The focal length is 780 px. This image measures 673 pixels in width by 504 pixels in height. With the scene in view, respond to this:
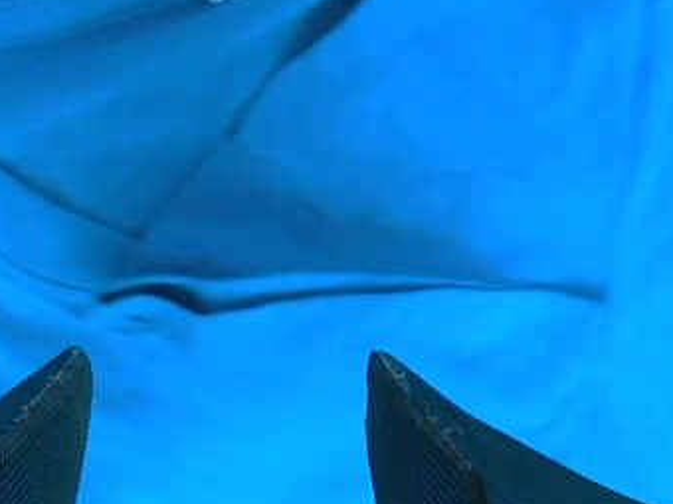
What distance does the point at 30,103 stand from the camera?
151mm

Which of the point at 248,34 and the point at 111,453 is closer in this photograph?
the point at 248,34

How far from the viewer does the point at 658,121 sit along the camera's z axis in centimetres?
22.8

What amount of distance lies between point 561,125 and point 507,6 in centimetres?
4.0

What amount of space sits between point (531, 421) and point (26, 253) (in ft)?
0.61

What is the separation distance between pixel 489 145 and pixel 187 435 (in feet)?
0.38

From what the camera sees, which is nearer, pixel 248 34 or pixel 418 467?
pixel 418 467

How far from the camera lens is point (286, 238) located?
198 mm

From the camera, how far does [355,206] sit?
20.2 cm

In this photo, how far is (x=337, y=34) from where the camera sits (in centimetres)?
17.2

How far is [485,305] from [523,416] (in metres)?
0.06

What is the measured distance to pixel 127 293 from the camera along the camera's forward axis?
185mm

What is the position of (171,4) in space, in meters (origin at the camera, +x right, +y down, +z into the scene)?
(-0.034, -0.050, 0.154)

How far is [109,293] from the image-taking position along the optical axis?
7.21 inches

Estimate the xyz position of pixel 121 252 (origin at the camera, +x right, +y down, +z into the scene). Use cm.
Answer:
(-5.1, 0.0, 18.0)

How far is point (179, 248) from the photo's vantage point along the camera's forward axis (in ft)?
0.61

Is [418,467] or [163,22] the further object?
[163,22]

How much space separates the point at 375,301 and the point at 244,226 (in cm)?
4.8

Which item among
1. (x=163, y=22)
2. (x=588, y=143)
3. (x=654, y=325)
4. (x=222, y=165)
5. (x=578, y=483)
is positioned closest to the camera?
(x=578, y=483)

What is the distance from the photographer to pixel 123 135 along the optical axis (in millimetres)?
165

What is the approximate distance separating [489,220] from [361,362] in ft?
0.18

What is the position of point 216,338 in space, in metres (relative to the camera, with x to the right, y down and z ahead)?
(-0.032, 0.023, 0.204)

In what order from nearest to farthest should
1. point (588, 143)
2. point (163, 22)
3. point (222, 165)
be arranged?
point (163, 22) → point (222, 165) → point (588, 143)
